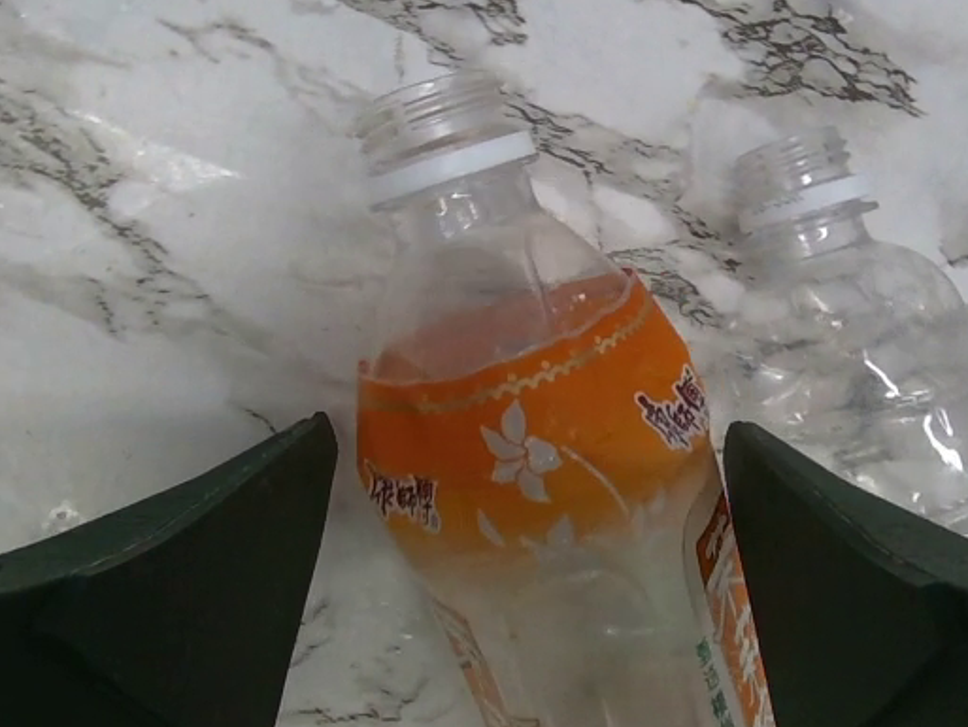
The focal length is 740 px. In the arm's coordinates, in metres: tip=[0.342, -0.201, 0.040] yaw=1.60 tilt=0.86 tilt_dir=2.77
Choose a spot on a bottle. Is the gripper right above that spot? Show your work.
Bottle: at (536, 457)
Where the gripper would land: (527, 439)
Error right in the picture ≈ -0.011 m
Error up in the picture ≈ 0.005 m, ignoring height (the point only appears below the landing spot because of the viewpoint)
Picture right, in the arm's axes = (cos(yaw), sin(yaw)) = (cos(1.60), sin(1.60)) = (-0.029, 1.000)
Picture up, in the arm's axes = (-sin(yaw), cos(yaw)) = (-1.000, -0.029)
Move = error right × picture right + error up × picture up = -0.011 × (-0.029, 1.000) + 0.005 × (-1.000, -0.029) = (-0.005, -0.011) m
New position = tip + move = (0.342, -0.201) + (-0.005, -0.011) = (0.337, -0.212) m
Distance to move = √((-0.005)² + (-0.011)²) = 0.012 m
Lined up (within 0.02 m)? 0.012 < 0.02, so yes
